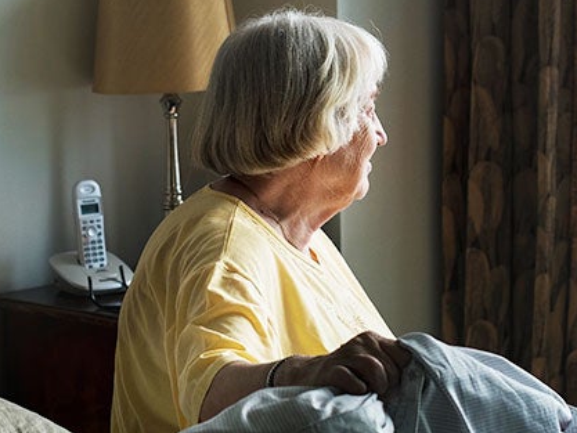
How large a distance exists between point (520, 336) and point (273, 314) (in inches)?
58.2

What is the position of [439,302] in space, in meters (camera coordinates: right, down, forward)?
(0.33, 0.19, 3.87)

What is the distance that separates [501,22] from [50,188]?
990mm

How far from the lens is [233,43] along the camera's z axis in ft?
8.17

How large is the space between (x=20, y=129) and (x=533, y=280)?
109 centimetres

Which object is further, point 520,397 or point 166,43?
point 166,43

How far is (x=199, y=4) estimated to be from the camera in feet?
11.3

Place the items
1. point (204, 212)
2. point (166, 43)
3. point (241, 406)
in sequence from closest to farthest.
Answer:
point (241, 406)
point (204, 212)
point (166, 43)

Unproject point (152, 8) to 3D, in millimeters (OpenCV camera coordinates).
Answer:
(-262, -401, 3422)

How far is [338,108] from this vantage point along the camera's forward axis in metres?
2.45

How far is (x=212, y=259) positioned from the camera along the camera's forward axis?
2.27 metres

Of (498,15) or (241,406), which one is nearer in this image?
(241,406)

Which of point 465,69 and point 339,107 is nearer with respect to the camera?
point 339,107

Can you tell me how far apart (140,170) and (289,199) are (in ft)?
4.28

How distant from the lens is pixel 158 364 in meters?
2.34

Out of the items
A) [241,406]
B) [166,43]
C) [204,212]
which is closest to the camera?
[241,406]

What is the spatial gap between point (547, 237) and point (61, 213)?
0.99m

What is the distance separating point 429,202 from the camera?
3.83m

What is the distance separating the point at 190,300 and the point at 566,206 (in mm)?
1586

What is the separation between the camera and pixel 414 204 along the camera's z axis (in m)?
3.78

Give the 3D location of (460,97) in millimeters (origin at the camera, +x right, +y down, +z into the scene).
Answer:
(361, -251, 3756)

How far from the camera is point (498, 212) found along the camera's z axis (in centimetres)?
373

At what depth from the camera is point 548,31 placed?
3572 millimetres
